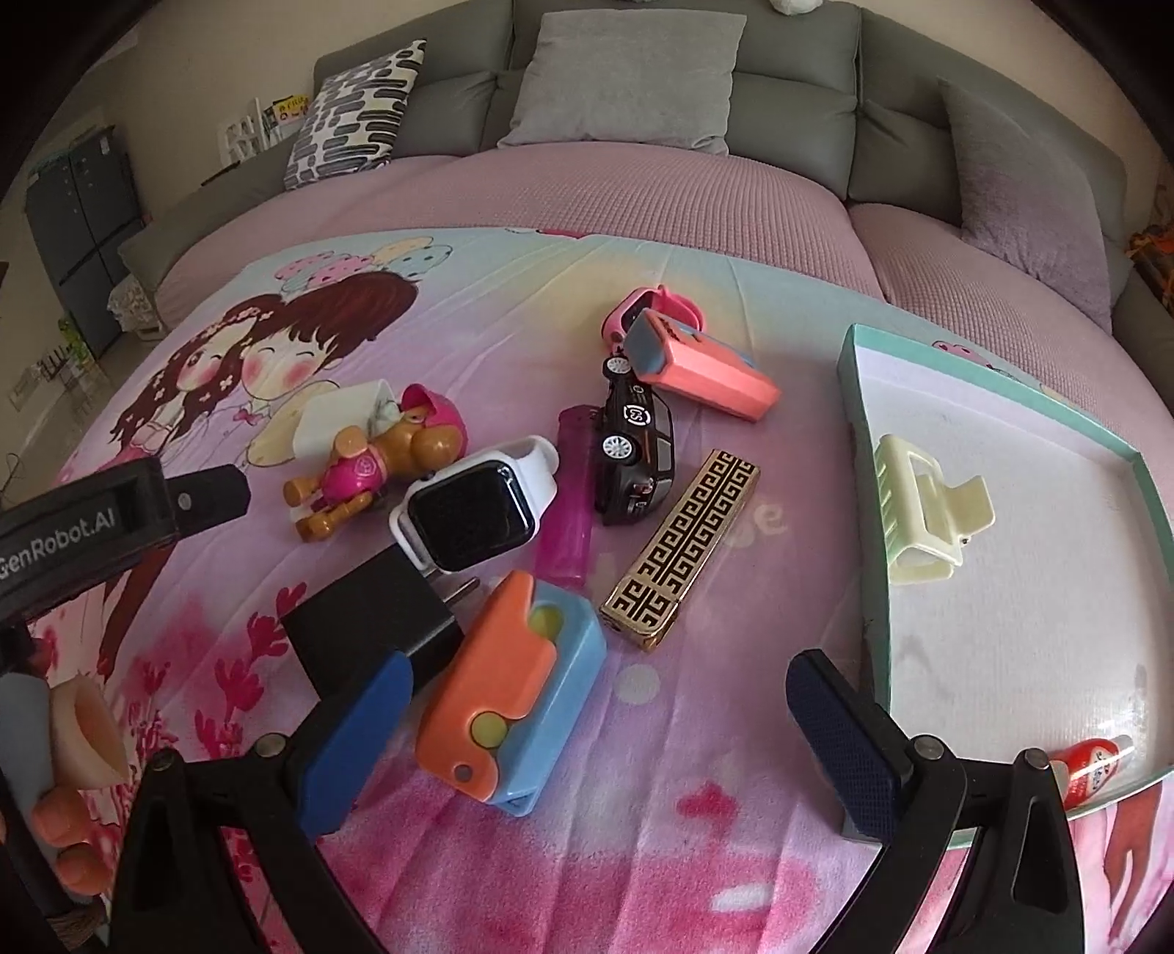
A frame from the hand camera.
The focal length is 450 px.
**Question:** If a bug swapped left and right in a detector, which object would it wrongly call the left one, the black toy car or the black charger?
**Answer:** the black toy car

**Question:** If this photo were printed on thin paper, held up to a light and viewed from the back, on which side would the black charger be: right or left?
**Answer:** right

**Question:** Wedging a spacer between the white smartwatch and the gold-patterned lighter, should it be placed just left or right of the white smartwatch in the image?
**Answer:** right

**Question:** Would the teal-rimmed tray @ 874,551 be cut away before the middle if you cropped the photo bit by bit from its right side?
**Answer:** yes

